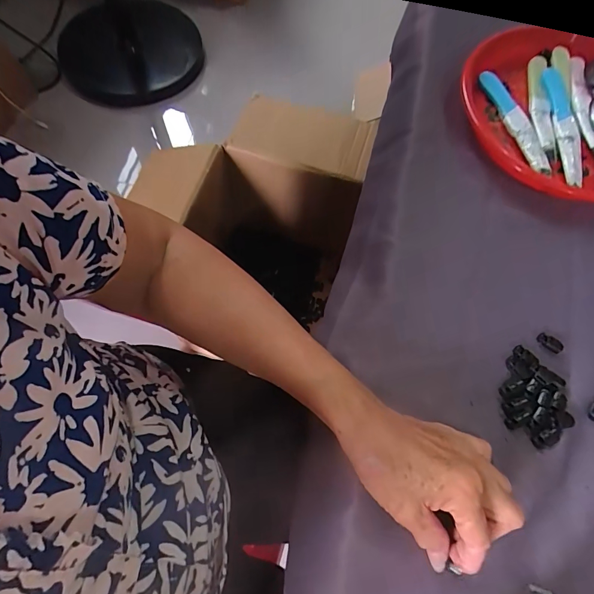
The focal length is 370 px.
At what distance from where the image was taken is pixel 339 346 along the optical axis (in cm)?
34.2

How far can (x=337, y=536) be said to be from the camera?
10.98 inches

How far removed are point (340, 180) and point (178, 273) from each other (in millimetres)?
490

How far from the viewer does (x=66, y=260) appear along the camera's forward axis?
22.3 centimetres

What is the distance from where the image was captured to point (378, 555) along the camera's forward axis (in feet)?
0.89

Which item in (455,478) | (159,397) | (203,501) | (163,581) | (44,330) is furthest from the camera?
(159,397)

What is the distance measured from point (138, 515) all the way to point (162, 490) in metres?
0.02

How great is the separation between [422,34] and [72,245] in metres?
0.55

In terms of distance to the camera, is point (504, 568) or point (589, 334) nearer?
point (504, 568)

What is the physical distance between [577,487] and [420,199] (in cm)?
28.3

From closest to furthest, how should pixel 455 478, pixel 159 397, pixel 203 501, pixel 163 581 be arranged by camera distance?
pixel 455 478, pixel 163 581, pixel 203 501, pixel 159 397

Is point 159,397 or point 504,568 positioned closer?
point 504,568

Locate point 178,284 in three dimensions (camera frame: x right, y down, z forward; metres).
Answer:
(-0.095, -0.010, 0.292)

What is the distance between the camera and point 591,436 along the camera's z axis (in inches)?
12.10

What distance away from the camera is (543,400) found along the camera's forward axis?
12.26 inches

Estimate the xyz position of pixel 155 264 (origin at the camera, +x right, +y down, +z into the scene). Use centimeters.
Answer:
(-10.9, -2.5, 28.2)

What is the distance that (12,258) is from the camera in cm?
18.6

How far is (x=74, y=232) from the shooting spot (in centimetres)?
22.5

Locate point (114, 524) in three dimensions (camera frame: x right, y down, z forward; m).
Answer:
(-0.116, 0.144, 0.231)

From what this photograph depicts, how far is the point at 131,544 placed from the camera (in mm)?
248

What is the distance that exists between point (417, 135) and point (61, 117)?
103.3cm

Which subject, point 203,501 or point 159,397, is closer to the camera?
point 203,501

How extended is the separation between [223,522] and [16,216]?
0.29 metres
